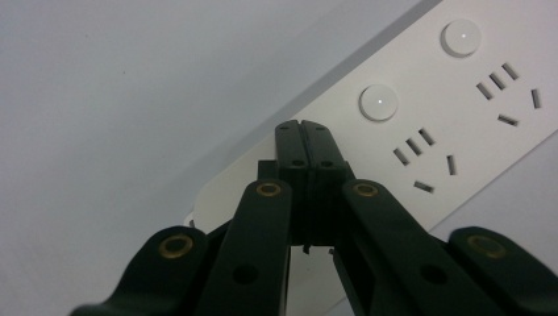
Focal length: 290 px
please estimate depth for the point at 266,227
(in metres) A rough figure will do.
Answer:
About 0.06 metres
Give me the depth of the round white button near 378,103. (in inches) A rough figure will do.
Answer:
About 4 inches
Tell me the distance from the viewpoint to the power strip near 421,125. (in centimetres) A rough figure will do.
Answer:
About 11 centimetres
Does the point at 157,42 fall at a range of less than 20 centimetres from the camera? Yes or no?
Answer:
Yes
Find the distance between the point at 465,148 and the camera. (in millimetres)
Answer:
About 110 millimetres
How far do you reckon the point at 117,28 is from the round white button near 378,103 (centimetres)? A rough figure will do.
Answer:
About 14 centimetres
